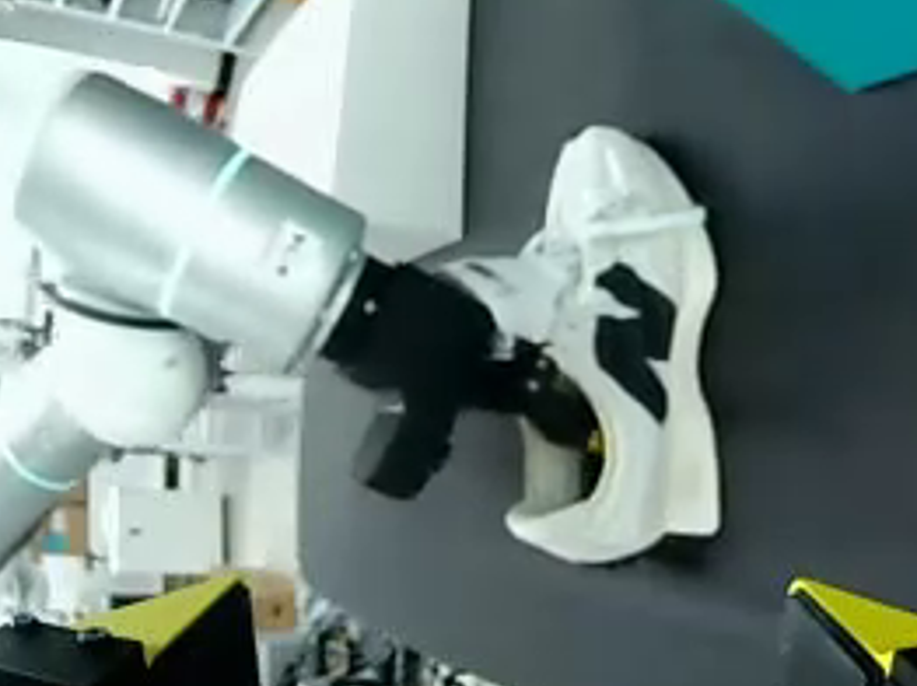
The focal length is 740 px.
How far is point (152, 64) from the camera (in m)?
4.476
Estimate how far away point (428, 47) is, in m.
0.706
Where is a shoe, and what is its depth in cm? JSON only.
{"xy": [607, 292], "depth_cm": 42.8}
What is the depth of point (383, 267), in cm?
38.3
